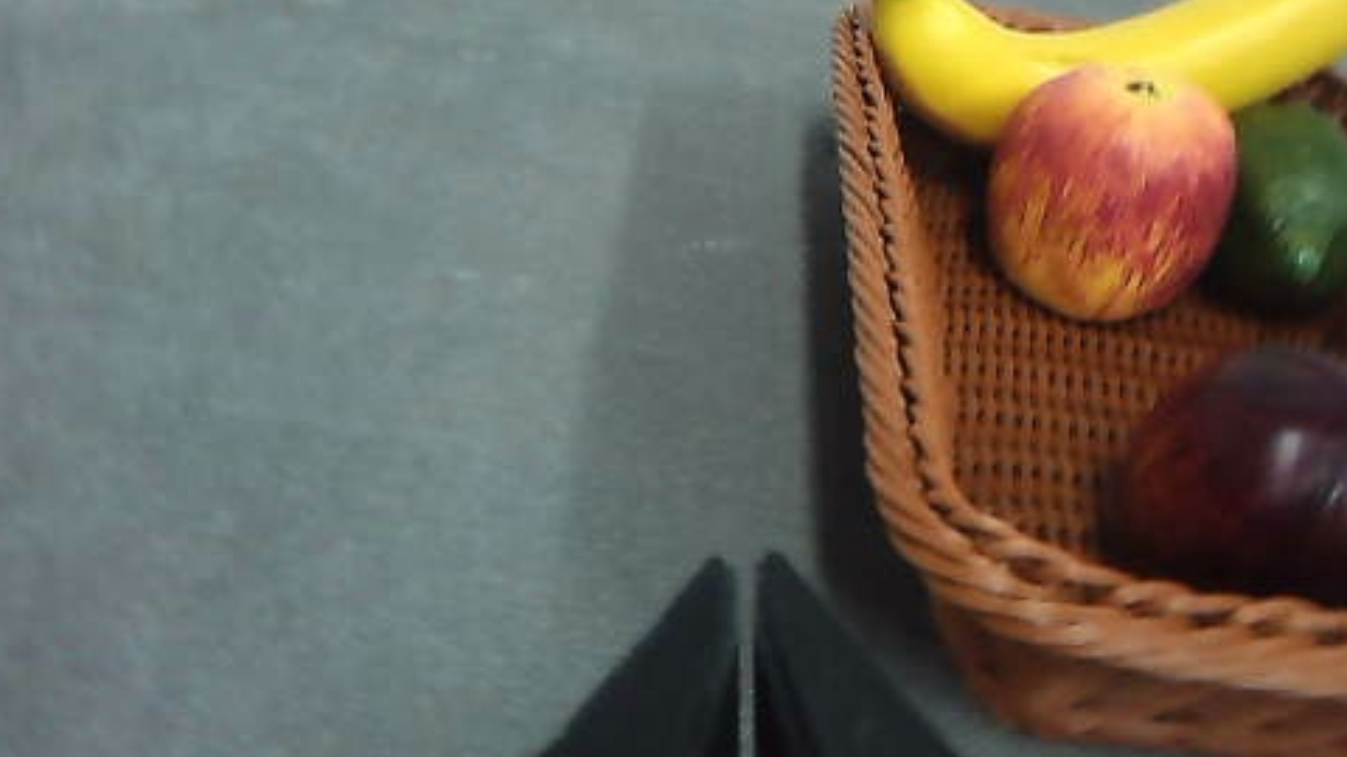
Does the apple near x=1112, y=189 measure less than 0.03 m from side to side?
no

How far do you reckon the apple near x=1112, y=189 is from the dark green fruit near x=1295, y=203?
0.067 m

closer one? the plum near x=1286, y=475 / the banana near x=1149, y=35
the plum

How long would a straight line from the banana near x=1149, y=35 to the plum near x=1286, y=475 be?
0.206 m

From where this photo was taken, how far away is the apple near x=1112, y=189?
0.350 m

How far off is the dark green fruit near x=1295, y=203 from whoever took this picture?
0.378 m

